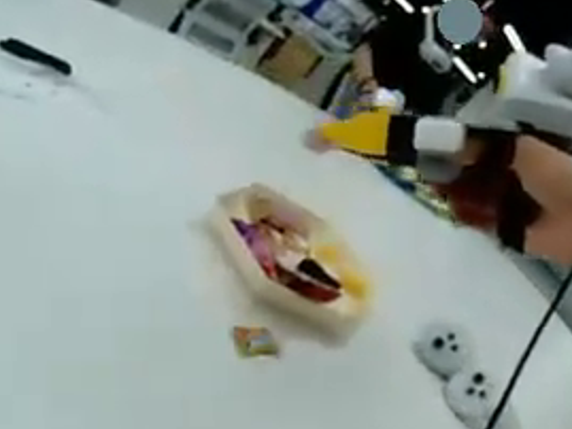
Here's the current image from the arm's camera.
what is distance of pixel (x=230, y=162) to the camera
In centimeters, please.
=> 64 centimeters
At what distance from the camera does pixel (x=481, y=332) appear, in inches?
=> 29 inches
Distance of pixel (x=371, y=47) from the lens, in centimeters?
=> 154 centimeters
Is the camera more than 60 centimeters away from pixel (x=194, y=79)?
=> yes
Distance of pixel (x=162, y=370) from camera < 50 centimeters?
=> yes
